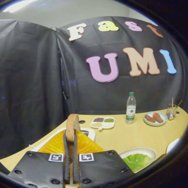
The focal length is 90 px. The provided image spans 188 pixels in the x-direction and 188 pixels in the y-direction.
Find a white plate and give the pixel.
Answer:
(149,151)

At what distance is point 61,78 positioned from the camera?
87.5 centimetres

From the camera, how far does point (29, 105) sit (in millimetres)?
513

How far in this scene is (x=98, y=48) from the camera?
2.588ft

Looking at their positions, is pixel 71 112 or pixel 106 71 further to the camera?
pixel 71 112

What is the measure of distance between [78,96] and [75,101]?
2.81 inches

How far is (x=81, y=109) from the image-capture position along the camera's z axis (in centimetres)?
94.3

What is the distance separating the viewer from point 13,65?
0.38 meters

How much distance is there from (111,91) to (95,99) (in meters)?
0.19

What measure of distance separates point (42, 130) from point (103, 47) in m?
1.09

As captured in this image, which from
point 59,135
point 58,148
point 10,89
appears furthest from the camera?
point 10,89

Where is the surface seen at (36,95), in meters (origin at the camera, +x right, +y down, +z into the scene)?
(-0.459, 0.007, 0.574)

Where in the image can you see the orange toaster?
(59, 145)

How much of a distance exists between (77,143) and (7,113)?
0.60 meters

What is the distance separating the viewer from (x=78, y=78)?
0.90 metres

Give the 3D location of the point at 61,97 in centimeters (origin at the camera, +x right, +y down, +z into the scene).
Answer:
(-32.4, 4.0, 82.3)

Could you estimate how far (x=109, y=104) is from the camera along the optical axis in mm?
871

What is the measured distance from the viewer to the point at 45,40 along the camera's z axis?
2.132 feet

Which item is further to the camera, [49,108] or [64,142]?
[49,108]
